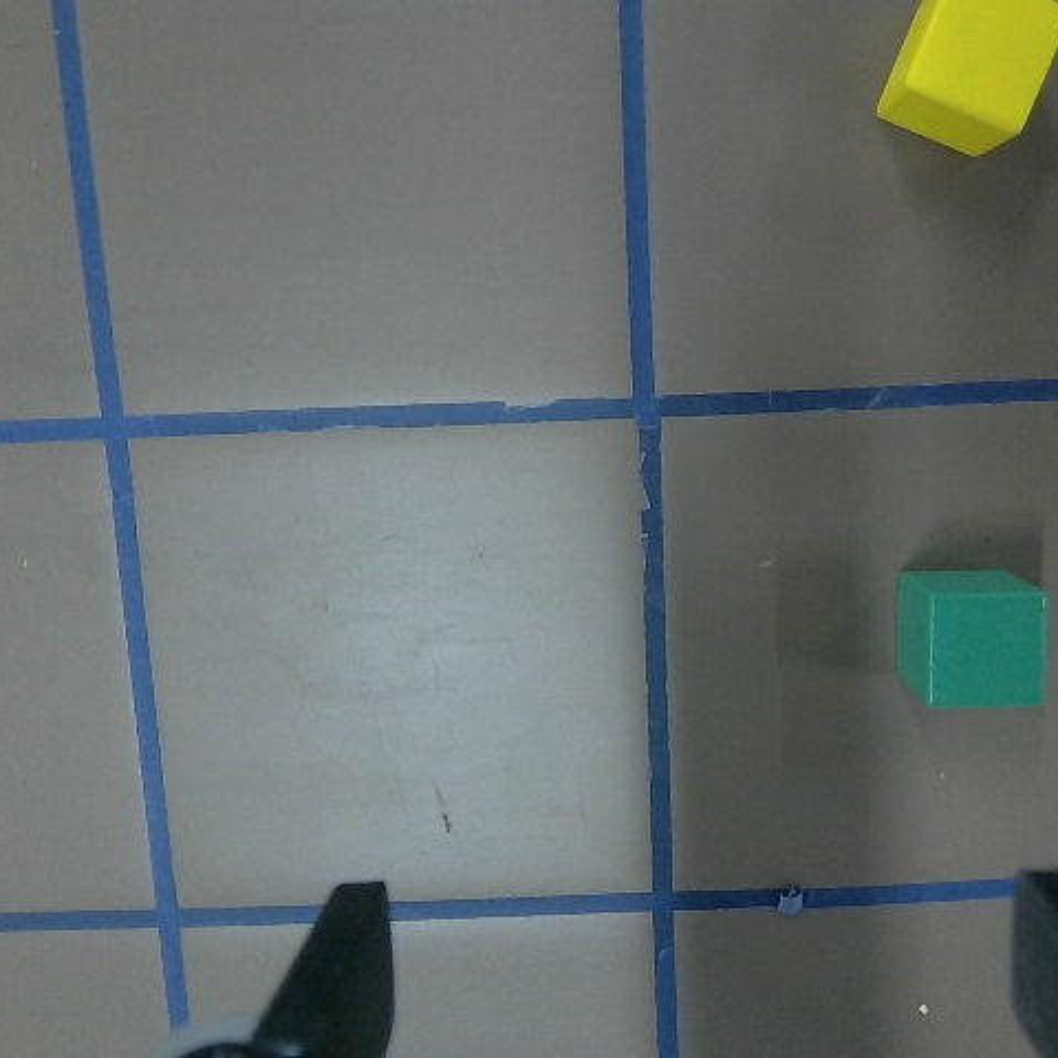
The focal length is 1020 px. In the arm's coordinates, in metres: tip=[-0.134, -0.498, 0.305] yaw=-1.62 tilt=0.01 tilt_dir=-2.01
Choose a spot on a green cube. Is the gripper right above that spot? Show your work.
Green cube: at (973, 627)
Going straight down, the gripper lands at: (642, 579)
Offset right in the picture ≈ 0.135 m
Offset up in the picture ≈ -0.015 m
Picture right, in the arm's axes = (cos(yaw), sin(yaw)) = (cos(-1.62), sin(-1.62)) = (-0.049, -0.999)
Picture up, in the arm's axes = (-sin(yaw), cos(yaw)) = (0.999, -0.049)
Move = offset right · picture right + offset up · picture up = 0.135 · (-0.049, -0.999) + (-0.015) · (0.999, -0.049) = (-0.022, -0.134) m
Target = tip + move = (-0.134, -0.498) + (-0.022, -0.134) = (-0.156, -0.632) m
Length of the move = √((-0.022)² + (-0.134)²) = 0.136 m
Lined up (within 0.02 m)? 0.136 ≥ 0.02, so no
